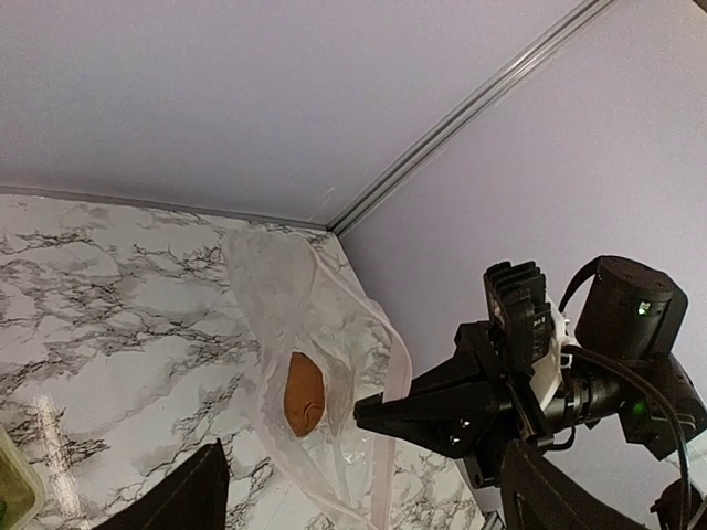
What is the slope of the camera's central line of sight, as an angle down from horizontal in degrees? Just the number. 29
